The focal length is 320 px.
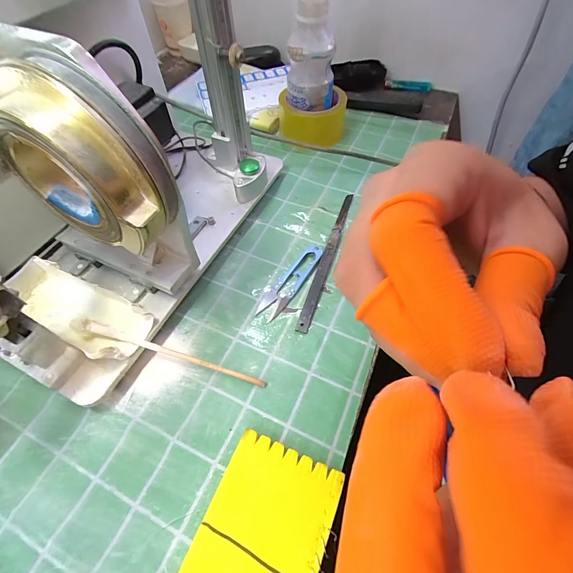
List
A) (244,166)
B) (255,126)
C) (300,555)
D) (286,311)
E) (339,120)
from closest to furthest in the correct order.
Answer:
1. (300,555)
2. (286,311)
3. (244,166)
4. (339,120)
5. (255,126)

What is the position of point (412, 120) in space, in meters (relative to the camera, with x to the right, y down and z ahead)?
(0.196, -0.258, 0.494)

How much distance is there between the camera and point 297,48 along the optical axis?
38.0cm

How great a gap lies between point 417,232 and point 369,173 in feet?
1.23

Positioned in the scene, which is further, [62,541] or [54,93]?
[62,541]

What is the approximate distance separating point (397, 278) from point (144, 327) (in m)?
0.24

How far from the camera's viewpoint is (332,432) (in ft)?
0.83

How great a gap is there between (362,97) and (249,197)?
0.974 feet

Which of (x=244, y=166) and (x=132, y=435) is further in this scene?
(x=244, y=166)

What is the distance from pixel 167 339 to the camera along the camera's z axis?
302 mm

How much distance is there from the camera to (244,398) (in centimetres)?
27.1

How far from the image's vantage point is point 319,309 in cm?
31.8

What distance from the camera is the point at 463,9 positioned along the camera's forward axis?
465 millimetres

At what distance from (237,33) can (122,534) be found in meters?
0.67

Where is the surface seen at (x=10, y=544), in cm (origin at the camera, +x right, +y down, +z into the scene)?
(-18.9, 17.6, 21.8)

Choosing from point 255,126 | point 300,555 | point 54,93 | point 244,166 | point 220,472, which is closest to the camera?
point 54,93

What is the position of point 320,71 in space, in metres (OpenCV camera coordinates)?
(0.043, -0.268, 0.398)

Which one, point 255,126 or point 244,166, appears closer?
point 244,166

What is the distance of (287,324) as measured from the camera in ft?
1.01

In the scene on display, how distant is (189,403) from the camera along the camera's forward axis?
27.0 centimetres

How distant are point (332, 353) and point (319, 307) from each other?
50mm

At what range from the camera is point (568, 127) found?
0.41 meters

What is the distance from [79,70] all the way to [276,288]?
0.730ft
